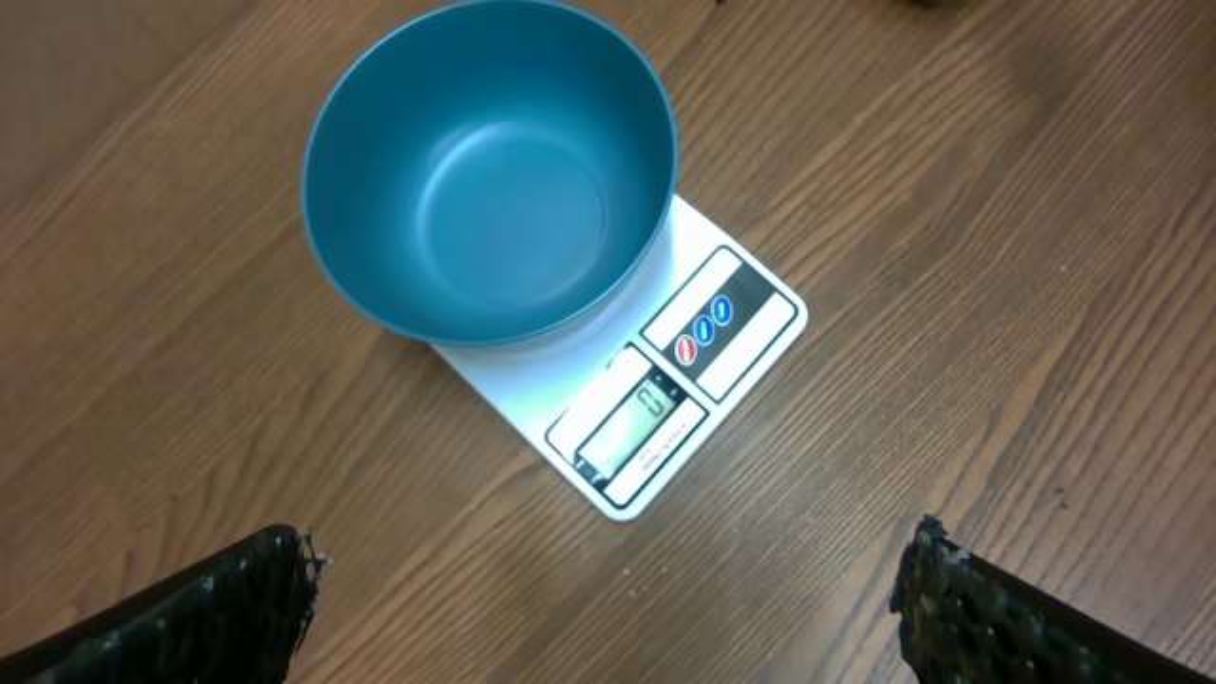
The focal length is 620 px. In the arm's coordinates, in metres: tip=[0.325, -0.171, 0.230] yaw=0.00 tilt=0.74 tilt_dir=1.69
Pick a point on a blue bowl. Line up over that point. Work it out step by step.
Blue bowl: pixel (491, 164)
Going straight down, the gripper lands at: (653, 532)
Error right in the picture ≈ -0.085 m
Error up in the picture ≈ 0.189 m
Picture right, in the arm's axes = (cos(yaw), sin(yaw)) = (cos(0.00), sin(0.00)) = (1.000, 0.000)
Picture up, in the arm's axes = (-sin(yaw), cos(yaw)) = (0.000, 1.000)
Move = error right × picture right + error up × picture up = -0.085 × (1.000, 0.000) + 0.189 × (0.000, 1.000) = (-0.085, 0.189) m
New position = tip + move = (0.325, -0.171) + (-0.085, 0.189) = (0.240, 0.018) m
Distance to move = √((-0.085)² + 0.189²) = 0.207 m
Lined up before moving (within 0.02 m)? 0.207 ≥ 0.02, so no
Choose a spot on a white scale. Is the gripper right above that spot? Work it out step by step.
White scale: pixel (618, 388)
Going straight down, the gripper lands at: (653, 532)
Error right in the picture ≈ -0.017 m
Error up in the picture ≈ 0.071 m
Picture right, in the arm's axes = (cos(yaw), sin(yaw)) = (cos(0.00), sin(0.00)) = (1.000, 0.000)
Picture up, in the arm's axes = (-sin(yaw), cos(yaw)) = (0.000, 1.000)
Move = error right × picture right + error up × picture up = -0.017 × (1.000, 0.000) + 0.071 × (0.000, 1.000) = (-0.017, 0.071) m
New position = tip + move = (0.325, -0.171) + (-0.017, 0.071) = (0.308, -0.100) m
Distance to move = √((-0.017)² + 0.071²) = 0.073 m
Lined up (within 0.02 m)? 0.073 ≥ 0.02, so no
